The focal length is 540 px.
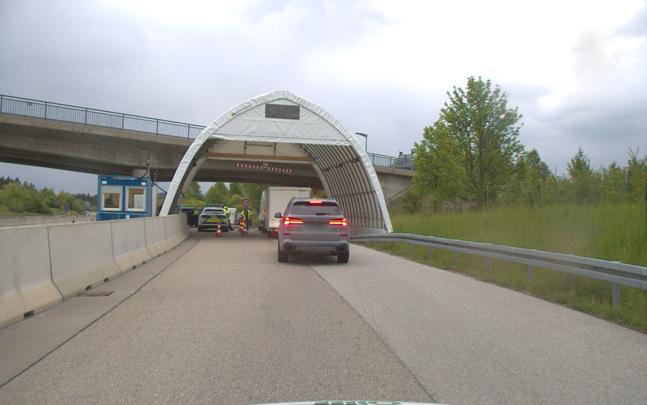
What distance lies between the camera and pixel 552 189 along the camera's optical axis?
2599cm

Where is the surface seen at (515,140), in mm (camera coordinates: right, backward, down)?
(13774, -40095, -4089)

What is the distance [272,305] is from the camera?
8.31 metres

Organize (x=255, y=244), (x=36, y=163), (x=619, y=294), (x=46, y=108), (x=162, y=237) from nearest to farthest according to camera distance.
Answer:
(x=619, y=294), (x=162, y=237), (x=255, y=244), (x=46, y=108), (x=36, y=163)

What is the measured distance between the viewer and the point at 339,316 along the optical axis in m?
7.60

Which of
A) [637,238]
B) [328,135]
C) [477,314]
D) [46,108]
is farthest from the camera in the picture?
[46,108]

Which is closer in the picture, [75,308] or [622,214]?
[75,308]

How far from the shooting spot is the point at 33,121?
115 ft

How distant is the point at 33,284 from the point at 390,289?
19.4 feet

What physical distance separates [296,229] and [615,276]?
8.03m

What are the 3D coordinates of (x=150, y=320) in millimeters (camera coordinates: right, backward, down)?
(-2358, -7210, 1525)

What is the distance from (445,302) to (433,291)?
1228 millimetres

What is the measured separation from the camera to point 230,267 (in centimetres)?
1345

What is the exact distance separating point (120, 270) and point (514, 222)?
506 inches

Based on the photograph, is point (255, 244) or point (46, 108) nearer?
point (255, 244)

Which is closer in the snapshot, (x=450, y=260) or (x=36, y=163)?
(x=450, y=260)

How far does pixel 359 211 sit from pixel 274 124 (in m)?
8.31

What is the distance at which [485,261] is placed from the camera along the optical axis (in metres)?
13.3

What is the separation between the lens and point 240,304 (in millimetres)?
8314

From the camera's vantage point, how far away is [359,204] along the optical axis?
30789 mm

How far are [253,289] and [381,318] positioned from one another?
127 inches

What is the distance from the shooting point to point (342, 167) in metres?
31.1

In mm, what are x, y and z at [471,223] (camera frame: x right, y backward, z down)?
(5218, -19843, 856)
